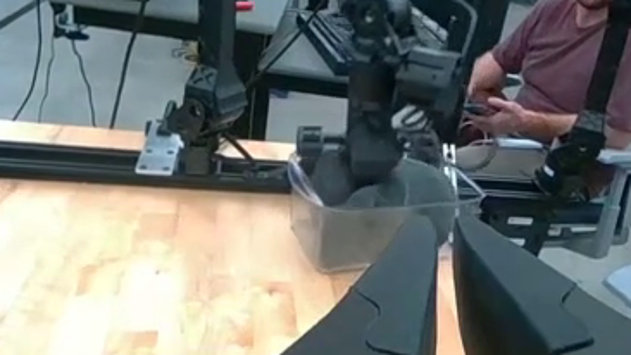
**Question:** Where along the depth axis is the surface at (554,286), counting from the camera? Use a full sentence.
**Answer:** The image puts the surface at (554,286) at a depth of 7.1 centimetres.

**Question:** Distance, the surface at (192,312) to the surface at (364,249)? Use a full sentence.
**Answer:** distance from the surface at (192,312) to the surface at (364,249) is roughly 21.7 centimetres

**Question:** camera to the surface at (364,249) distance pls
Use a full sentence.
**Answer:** Judging by eye, the surface at (364,249) is 70.8 centimetres from the camera.

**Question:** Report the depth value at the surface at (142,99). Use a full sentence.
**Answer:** From the viewpoint of this photo, the surface at (142,99) is 319.1 centimetres away.

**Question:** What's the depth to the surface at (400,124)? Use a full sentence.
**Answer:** The surface at (400,124) appears at a camera distance of 69.5 centimetres.

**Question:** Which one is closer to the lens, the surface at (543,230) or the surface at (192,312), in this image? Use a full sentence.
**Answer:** Checking the surface at (543,230) against the surface at (192,312), the one with less depth is the surface at (192,312).

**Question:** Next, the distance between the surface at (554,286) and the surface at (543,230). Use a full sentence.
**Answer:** From the surface at (554,286) to the surface at (543,230) it is 95.8 centimetres.

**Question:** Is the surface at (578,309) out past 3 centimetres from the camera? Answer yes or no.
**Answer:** Yes

